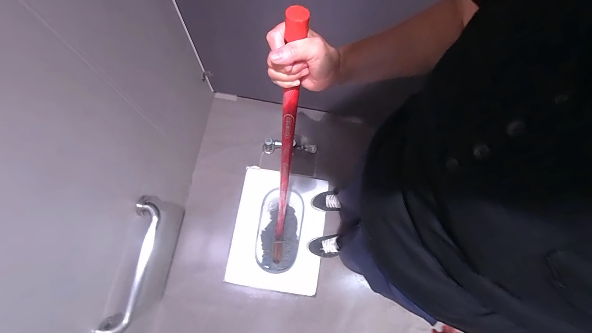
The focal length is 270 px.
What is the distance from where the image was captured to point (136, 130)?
2.668 feet

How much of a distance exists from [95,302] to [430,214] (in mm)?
1042

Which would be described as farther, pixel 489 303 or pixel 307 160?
pixel 307 160

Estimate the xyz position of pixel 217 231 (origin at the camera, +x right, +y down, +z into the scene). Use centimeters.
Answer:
(-38.1, 31.1, 127.6)

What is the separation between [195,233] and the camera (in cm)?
124.0

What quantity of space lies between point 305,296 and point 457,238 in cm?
108.9

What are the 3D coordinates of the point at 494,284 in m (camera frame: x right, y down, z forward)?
(0.183, 0.109, 0.251)

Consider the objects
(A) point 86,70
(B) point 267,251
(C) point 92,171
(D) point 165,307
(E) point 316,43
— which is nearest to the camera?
(E) point 316,43

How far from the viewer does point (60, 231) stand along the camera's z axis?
763 millimetres

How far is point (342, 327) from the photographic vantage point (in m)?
1.213

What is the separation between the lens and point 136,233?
926 millimetres

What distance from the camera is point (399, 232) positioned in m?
0.350

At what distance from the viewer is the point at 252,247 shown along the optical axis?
129.7 centimetres

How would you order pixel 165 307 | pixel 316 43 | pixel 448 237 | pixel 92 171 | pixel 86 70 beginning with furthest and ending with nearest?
pixel 165 307 → pixel 92 171 → pixel 86 70 → pixel 316 43 → pixel 448 237

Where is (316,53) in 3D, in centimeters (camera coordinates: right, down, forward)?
(2.4, -13.4, 32.0)

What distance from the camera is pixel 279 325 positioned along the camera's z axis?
117.9cm

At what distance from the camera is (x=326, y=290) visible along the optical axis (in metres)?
1.226

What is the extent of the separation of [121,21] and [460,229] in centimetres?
82.8

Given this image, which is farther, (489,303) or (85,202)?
(85,202)

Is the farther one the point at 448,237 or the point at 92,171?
the point at 92,171

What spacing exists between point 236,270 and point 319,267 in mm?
384

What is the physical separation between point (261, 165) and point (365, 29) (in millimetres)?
871

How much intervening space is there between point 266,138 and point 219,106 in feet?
1.026
